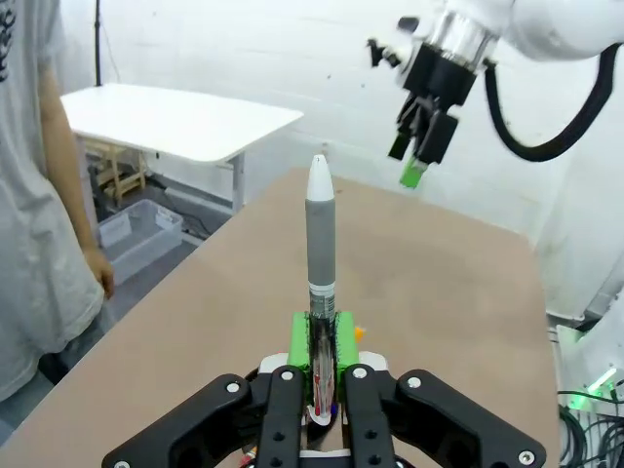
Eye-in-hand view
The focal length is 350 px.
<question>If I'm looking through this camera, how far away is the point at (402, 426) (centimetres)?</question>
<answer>Maybe 9.5 cm.</answer>
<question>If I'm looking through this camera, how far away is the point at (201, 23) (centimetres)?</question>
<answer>Maybe 163.0 cm.</answer>
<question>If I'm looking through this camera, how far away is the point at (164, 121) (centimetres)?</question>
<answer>Maybe 104.0 cm.</answer>
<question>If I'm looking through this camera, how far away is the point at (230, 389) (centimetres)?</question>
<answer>Maybe 9.5 cm.</answer>
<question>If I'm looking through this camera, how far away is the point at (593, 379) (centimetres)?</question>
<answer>Maybe 50.8 cm.</answer>
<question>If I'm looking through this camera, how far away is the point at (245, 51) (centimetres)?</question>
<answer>Maybe 165.1 cm.</answer>
